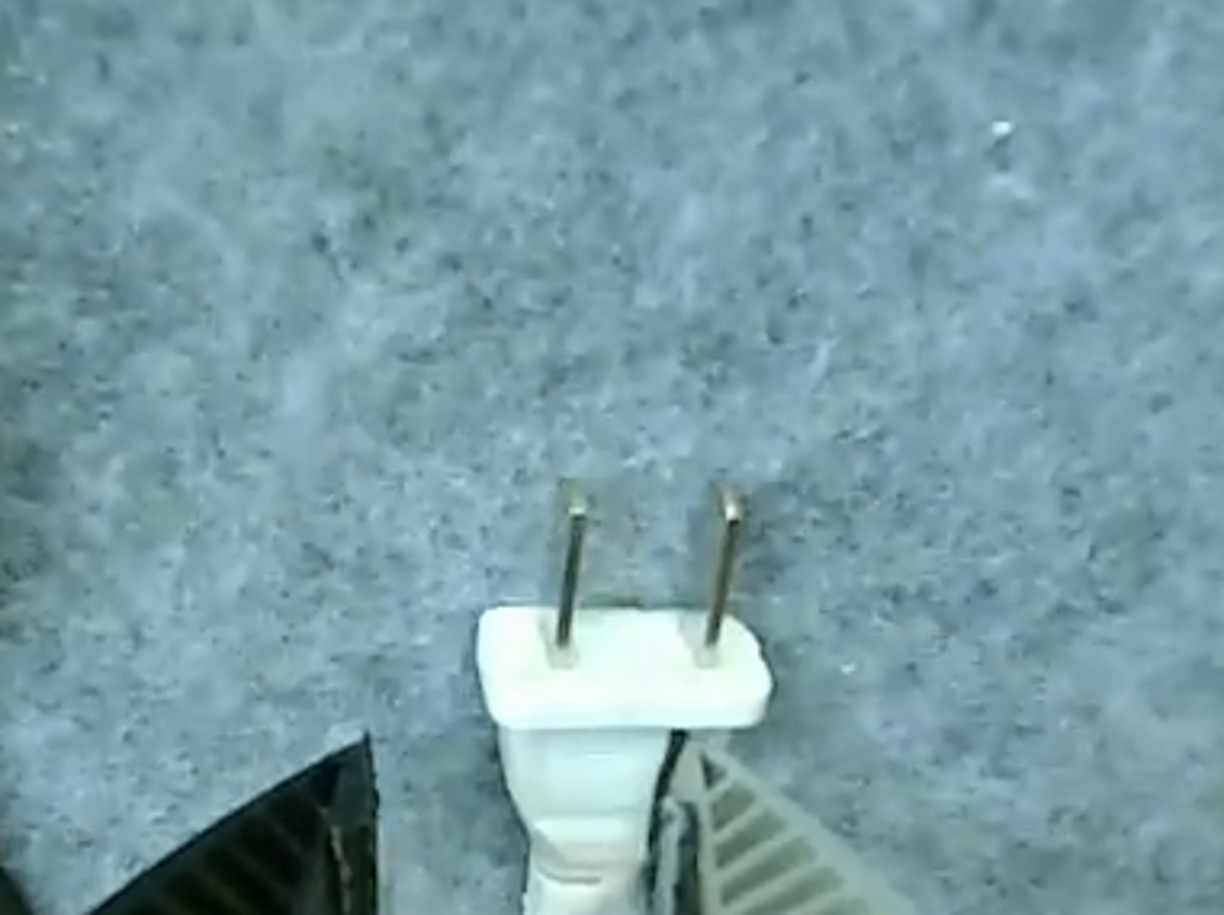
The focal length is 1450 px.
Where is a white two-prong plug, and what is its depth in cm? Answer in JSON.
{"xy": [592, 695], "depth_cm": 11.6}
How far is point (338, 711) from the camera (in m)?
0.124
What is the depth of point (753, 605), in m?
0.118
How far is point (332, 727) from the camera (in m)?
0.125
